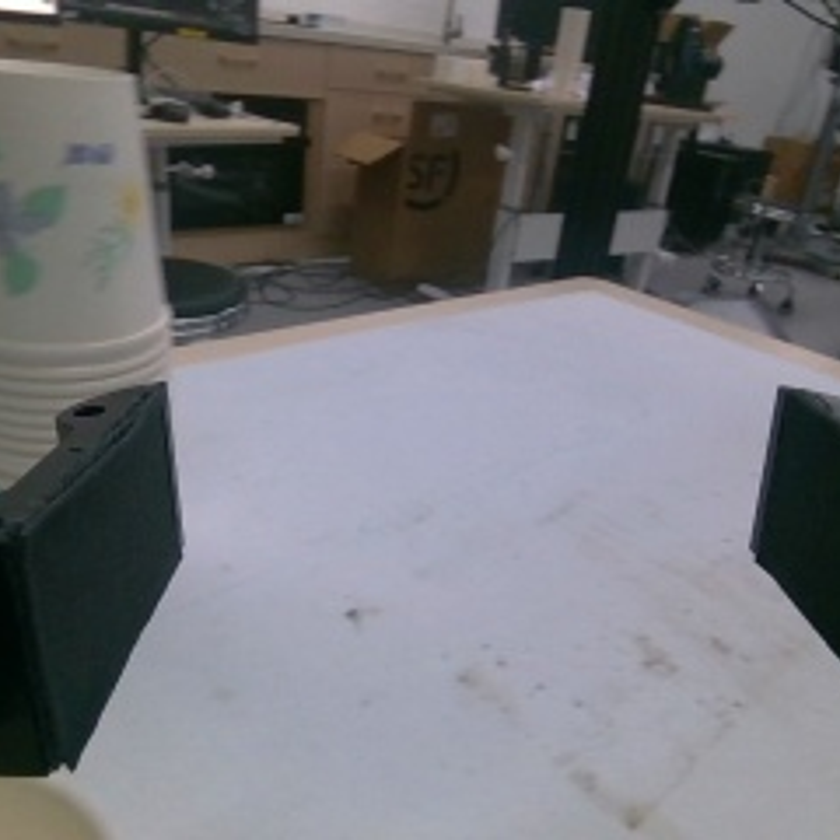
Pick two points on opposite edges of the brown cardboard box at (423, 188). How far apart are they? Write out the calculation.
Physical size ≈ 62.6 cm
Edges: (423, 103), (423, 281)
Size in the image = 281 − 103 = 178 px
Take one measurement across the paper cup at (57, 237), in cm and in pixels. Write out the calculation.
Physical size ≈ 8.0 cm
Edges: (57, 64), (57, 341)
Size in the image = 341 − 64 = 277 px
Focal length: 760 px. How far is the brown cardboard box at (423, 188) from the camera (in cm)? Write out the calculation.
Depth = focal length × physical size ÷ size in the image = 760 × 62.6 ÷ 178 = 267.3 cm
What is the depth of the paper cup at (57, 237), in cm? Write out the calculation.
Depth = focal length × physical size ÷ size in the image = 760 × 8.0 ÷ 277 = 21.9 cm
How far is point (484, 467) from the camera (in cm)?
41.0
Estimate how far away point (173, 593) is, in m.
0.293
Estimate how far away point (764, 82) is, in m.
4.420
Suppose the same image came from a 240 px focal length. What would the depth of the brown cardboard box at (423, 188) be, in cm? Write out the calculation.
Depth = focal length × physical size ÷ size in the image = 240 × 62.6 ÷ 178 = 84.4 cm
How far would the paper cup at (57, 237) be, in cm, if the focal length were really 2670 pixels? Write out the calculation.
Depth = focal length × physical size ÷ size in the image = 2670 × 8.0 ÷ 277 = 77.1 cm
